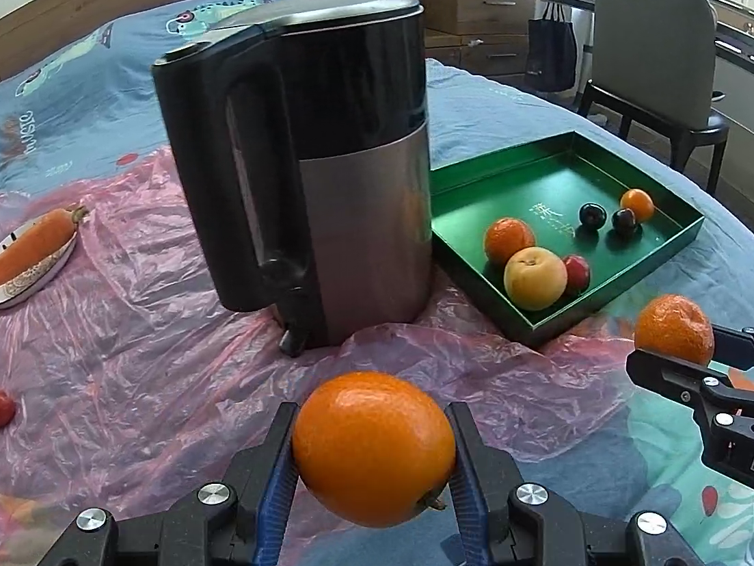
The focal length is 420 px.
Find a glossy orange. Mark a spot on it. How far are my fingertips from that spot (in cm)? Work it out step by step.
Where the fingertips would meet: pixel (367, 416), depth ≈ 13.1 cm
Glossy orange: pixel (374, 450), depth ≈ 8.9 cm
Ahead = object depth − fingertip depth = 8.9 − 13.1 = -4.2 cm
Right of the fingertips ≈ 0.2 cm
Down from the fingertips ≈ -0.3 cm
Distance = √(ahead² + right² + down²) = √((-4.2)² + 0.2² + (-0.3)²) = 4.2 cm
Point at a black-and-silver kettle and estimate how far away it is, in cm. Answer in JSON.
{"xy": [313, 166], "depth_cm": 22.0}
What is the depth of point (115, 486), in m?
0.238
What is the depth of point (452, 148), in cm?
52.1
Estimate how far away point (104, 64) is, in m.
0.851
